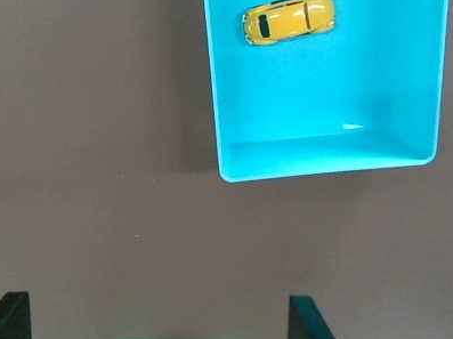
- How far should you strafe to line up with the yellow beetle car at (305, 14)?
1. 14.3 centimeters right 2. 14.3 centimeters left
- 1
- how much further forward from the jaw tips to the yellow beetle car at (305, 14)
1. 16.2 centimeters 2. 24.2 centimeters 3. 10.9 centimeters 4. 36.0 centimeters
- 4
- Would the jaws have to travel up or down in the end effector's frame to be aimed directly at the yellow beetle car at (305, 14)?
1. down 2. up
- 2
